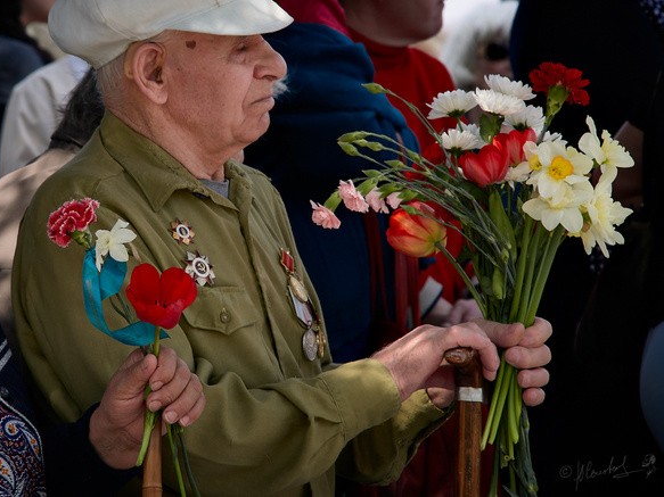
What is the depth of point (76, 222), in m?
4.81
